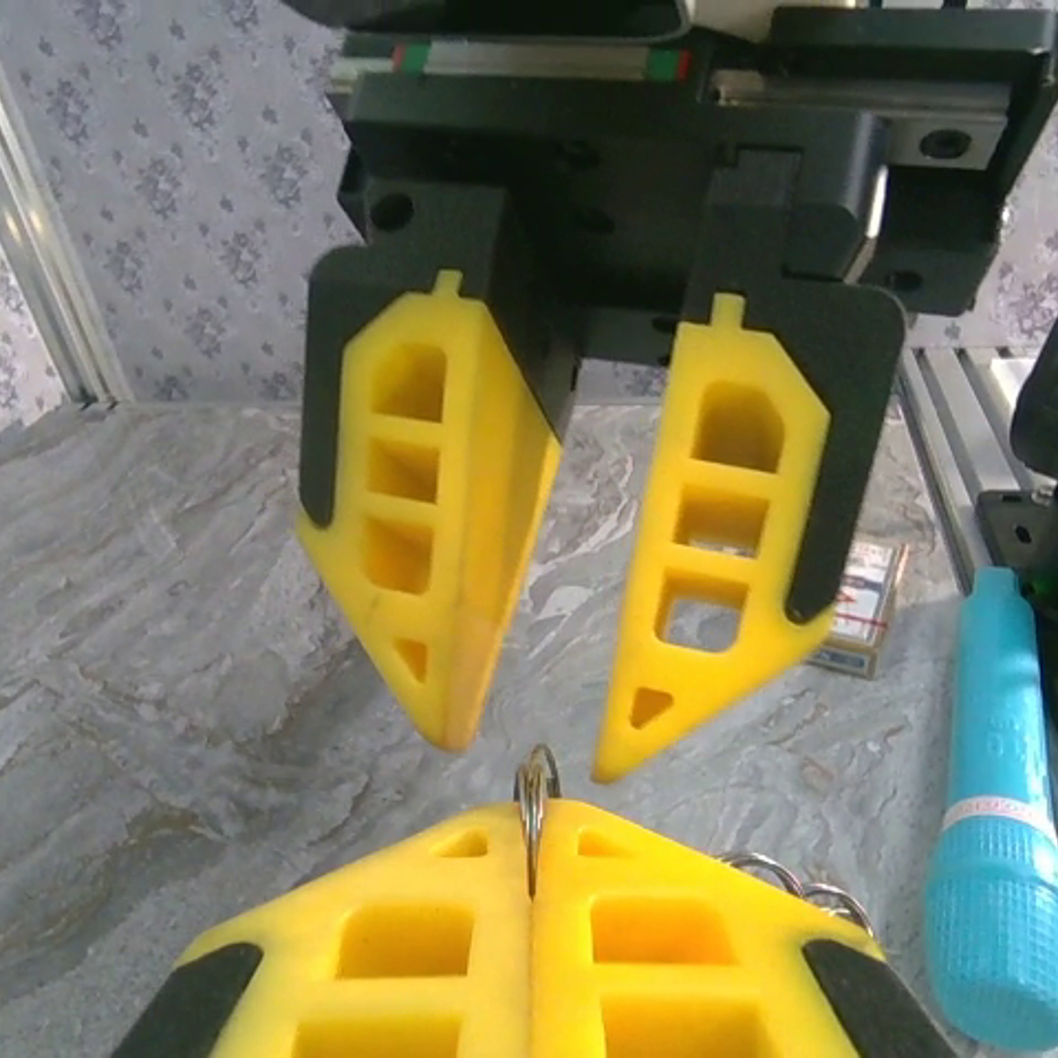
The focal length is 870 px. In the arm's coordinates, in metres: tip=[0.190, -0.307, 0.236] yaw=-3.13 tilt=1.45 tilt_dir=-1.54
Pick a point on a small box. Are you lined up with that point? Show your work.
Small box: pixel (878, 563)
Where the gripper would land if lowered straight down: below the image
Error right in the image ≈ 0.156 m
Error up in the image ≈ 0.301 m
Image right, in the arm's axes = (cos(yaw), sin(yaw)) = (cos(-3.13), sin(-3.13)) = (-1.000, -0.012)
Image up, in the arm's axes = (-sin(yaw), cos(yaw)) = (0.012, -1.000)
Move = error right × image right + error up × image up = 0.156 × (-1.000, -0.012) + 0.301 × (0.012, -1.000) = (-0.152, -0.303) m
Target = tip + move = (0.190, -0.307) + (-0.152, -0.303) = (0.038, -0.610) m
Length of the move = √((-0.152)² + (-0.303)²) = 0.339 m
Lined up (within 0.02 m)? 0.339 ≥ 0.02, so no
